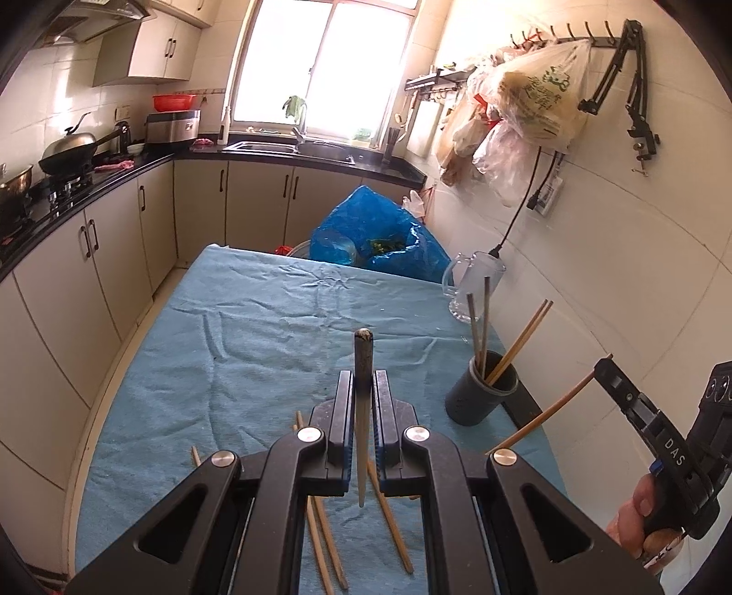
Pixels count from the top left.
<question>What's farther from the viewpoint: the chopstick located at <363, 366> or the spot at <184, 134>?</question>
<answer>the spot at <184, 134></answer>
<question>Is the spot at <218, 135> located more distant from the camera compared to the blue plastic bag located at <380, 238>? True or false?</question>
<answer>true</answer>
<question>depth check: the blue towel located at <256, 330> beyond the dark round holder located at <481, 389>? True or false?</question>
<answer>true</answer>
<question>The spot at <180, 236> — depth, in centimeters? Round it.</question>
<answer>roughly 146 centimeters</answer>
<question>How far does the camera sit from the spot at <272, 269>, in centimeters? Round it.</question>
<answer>roughly 59 centimeters</answer>
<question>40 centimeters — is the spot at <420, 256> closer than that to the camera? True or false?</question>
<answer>false</answer>
